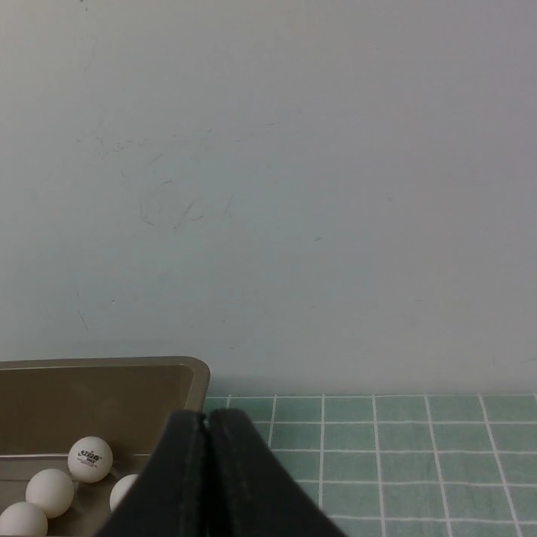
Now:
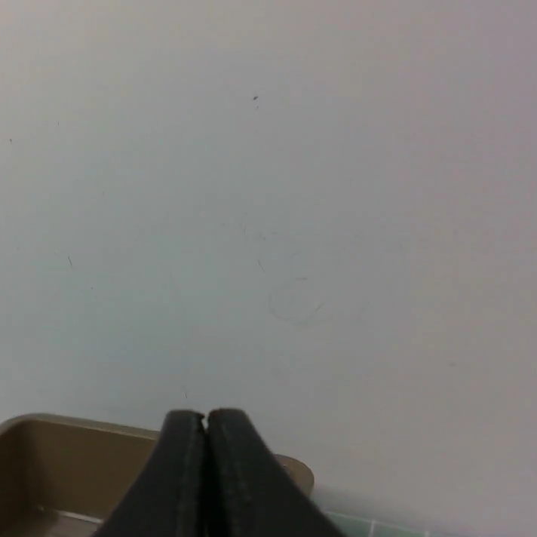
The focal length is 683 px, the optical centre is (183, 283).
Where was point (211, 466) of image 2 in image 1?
on the gripper
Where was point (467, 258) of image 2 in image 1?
[317, 137]
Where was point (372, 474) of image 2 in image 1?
[268, 355]
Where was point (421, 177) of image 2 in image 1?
[262, 64]
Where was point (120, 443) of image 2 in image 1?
[24, 378]
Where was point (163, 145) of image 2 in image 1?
[1, 72]
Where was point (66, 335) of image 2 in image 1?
out of view
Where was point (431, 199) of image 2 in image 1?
[274, 85]
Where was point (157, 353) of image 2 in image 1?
[44, 284]
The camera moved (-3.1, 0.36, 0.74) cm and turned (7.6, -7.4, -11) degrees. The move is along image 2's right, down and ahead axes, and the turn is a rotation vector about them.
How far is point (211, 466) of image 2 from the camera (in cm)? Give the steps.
Same point in image 1: it moves with the camera, so can't triangulate
Depth by eye ≈ 9.6 cm
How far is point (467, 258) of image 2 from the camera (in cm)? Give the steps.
Same point in image 1: (317, 137)
Lens distortion: small
With the camera's turn undone = (317, 137) rotated by (-7.6, 7.4, 11) degrees = (426, 263)
Shift in x = 426 − 467 = -41 px
Pixels from centre = 426 − 183 = 243 px
Depth = (focal length × move right − pixels from centre × move ahead) / shift = (683 × (-3.1) − 243 × 0.74) / (-41) = (-2117.3 − 179.82) / (-41) = -2297.12 / (-41) = 56.0 cm
